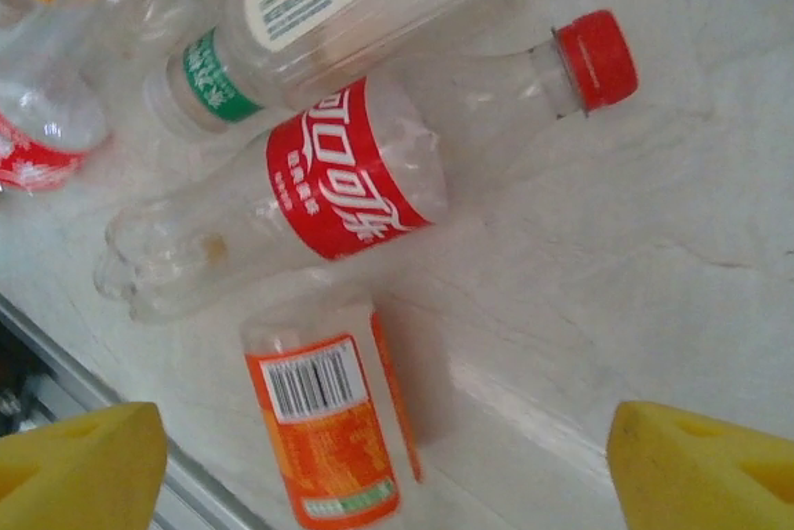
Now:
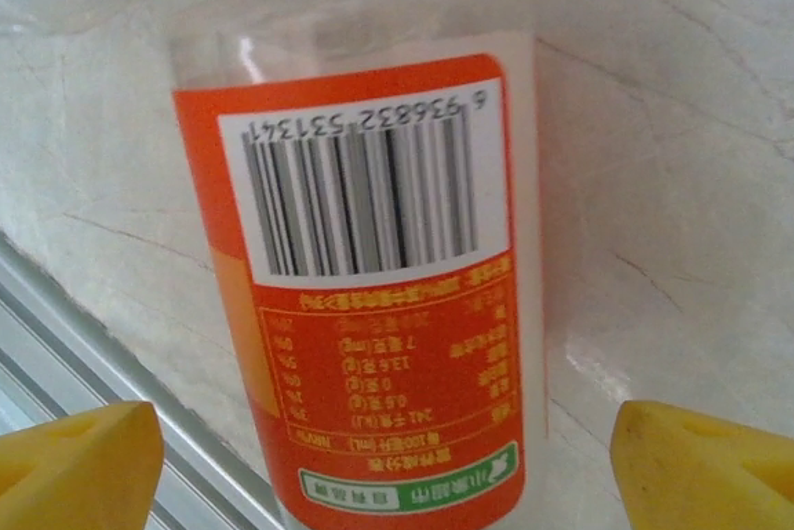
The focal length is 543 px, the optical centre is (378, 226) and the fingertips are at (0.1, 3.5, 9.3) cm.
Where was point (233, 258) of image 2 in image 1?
[269, 414]
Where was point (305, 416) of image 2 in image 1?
[302, 475]
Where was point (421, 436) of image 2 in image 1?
[345, 477]
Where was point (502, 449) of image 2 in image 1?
[383, 481]
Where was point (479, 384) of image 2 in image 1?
[365, 452]
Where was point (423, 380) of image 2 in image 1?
[342, 452]
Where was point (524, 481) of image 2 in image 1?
[401, 499]
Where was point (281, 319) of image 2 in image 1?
[289, 436]
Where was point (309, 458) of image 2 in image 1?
[305, 493]
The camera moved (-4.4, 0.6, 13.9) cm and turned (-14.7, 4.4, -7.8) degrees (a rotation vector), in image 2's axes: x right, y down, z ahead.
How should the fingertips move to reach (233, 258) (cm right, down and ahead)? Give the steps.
Same point in image 1: (269, 414)
Lens distortion: small, but the parallax is too slight for a reliable depth
Depth ≈ 7.7 cm
Right of the camera = (x - centre x) × depth / focal length = (233 - 378) × 7.7 / 543 = -2.1 cm
Down from the camera = (y - centre y) × depth / focal length = (258 - 226) × 7.7 / 543 = 0.5 cm
From the fingertips = (right, down, depth) - fingertips = (-2.1, 0.5, 7.7) - (0.1, 3.5, 9.3) = (-2.2, -3.0, -1.6) cm
Between the fingers? no
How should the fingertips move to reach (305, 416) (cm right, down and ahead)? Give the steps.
Same point in image 1: (302, 475)
Lens distortion: small
Without the rotation = (302, 475) rotated by (14.7, -4.4, 7.8) degrees = (244, 310)
Shift in y = 310 - 416 = -106 px
Pixels from centre = 310 - 226 = 84 px
Depth = (focal length × move down - pixels from centre × move ahead) / shift = (543 × 0.6 - 84 × 13.9) / (-106) = (325.8 - 1167.6) / (-106) = -841.8 / (-106) = 7.9 cm
Right of the camera = (x - centre x) × depth / focal length = (305 - 378) × 7.9 / 543 = -1.1 cm
Down from the camera = (y - centre y) × depth / focal length = (416 - 226) × 7.9 / 543 = 2.8 cm
From the fingertips = (right, down, depth) - fingertips = (-1.1, 2.8, 7.9) - (0.1, 3.5, 9.3) = (-1.2, -0.7, -1.4) cm
Between the fingers? maybe
